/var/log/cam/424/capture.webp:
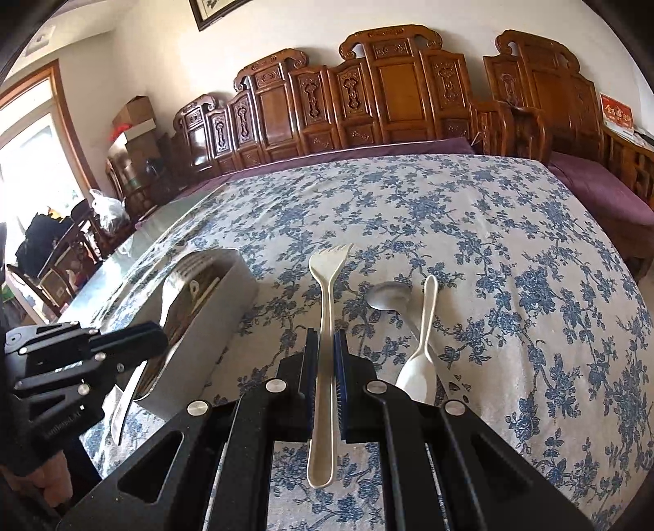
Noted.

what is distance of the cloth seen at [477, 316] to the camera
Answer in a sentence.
The distance from the camera to the cloth seen at [477, 316] is 7.8 inches.

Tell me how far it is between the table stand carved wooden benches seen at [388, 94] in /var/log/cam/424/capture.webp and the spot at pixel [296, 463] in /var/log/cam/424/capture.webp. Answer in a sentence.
In the real scene, the table stand carved wooden benches seen at [388, 94] in /var/log/cam/424/capture.webp and the spot at pixel [296, 463] in /var/log/cam/424/capture.webp are separated by 52.7 inches, point to point.

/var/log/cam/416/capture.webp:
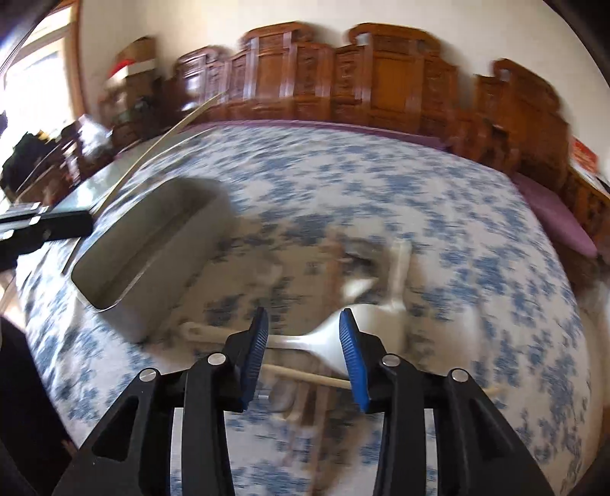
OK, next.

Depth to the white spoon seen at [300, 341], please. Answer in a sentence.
The image puts the white spoon seen at [300, 341] at a depth of 6.6 inches.

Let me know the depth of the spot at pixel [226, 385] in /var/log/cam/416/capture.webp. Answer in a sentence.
The z-distance from the camera to the spot at pixel [226, 385] in /var/log/cam/416/capture.webp is 2.6 inches.

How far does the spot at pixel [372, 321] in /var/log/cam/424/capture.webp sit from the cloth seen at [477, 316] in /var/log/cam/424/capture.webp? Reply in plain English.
Straight-line distance, the cloth seen at [477, 316] in /var/log/cam/424/capture.webp to the spot at pixel [372, 321] in /var/log/cam/424/capture.webp: 3.9 inches.

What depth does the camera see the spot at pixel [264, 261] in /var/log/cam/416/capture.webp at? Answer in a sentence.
The depth of the spot at pixel [264, 261] in /var/log/cam/416/capture.webp is 9.4 inches.

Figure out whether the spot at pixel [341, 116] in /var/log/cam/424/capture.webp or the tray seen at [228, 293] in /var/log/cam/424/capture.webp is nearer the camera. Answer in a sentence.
Depth-wise, of the tray seen at [228, 293] in /var/log/cam/424/capture.webp and the spot at pixel [341, 116] in /var/log/cam/424/capture.webp, the nearer is the tray seen at [228, 293] in /var/log/cam/424/capture.webp.

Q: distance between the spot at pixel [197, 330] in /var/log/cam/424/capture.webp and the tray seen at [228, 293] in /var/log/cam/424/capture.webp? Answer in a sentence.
The Euclidean distance from the spot at pixel [197, 330] in /var/log/cam/424/capture.webp to the tray seen at [228, 293] in /var/log/cam/424/capture.webp measures 2.2 inches.

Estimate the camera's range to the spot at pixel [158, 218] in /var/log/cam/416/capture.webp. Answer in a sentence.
The spot at pixel [158, 218] in /var/log/cam/416/capture.webp appears at a camera distance of 11.2 inches.

